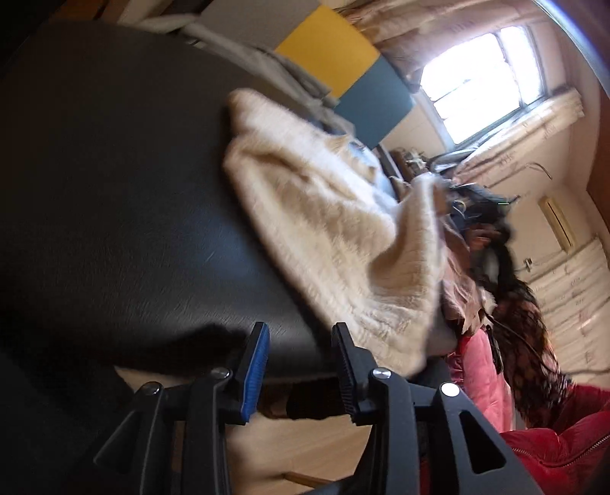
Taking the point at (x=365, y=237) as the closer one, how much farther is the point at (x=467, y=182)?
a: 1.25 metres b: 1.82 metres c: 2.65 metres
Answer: a
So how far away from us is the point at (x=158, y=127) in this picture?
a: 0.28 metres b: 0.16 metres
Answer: b
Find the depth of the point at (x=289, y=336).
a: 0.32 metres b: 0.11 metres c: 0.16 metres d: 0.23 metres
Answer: c
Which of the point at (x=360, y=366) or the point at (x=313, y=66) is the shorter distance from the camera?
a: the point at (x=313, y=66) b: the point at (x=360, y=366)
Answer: b
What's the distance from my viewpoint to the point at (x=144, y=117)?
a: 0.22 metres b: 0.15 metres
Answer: b
